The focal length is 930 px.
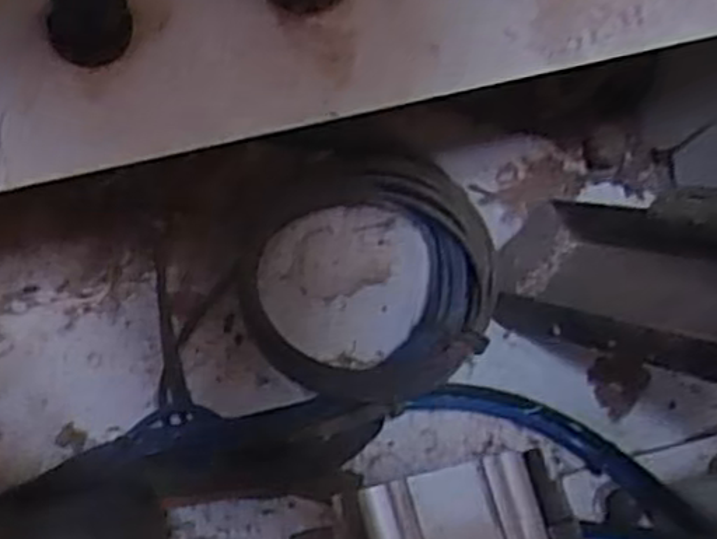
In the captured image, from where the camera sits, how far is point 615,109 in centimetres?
66.2

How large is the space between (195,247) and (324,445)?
155mm

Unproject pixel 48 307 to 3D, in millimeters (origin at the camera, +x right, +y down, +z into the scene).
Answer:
(-196, 23, 568)

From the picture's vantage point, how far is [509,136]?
2.219 feet

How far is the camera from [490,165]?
66.1 cm

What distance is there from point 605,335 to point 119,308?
0.286 m

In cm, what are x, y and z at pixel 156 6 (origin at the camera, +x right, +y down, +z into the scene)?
(-9.2, -11.8, 41.9)

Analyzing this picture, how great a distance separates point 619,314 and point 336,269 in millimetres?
172

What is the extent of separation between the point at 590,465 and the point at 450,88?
0.264 metres

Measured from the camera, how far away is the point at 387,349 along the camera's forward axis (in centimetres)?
60.4

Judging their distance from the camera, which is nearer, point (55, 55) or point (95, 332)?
point (55, 55)

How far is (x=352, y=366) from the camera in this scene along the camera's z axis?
59.7 cm

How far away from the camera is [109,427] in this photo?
555 mm

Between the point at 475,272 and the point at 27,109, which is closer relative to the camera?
the point at 27,109

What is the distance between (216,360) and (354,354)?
0.290 ft

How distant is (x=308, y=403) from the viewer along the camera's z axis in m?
0.572

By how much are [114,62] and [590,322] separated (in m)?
0.308

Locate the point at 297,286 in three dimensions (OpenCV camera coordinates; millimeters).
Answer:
(-41, 11, 605)

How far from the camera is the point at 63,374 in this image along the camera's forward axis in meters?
0.560

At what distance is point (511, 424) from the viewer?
60.8 cm
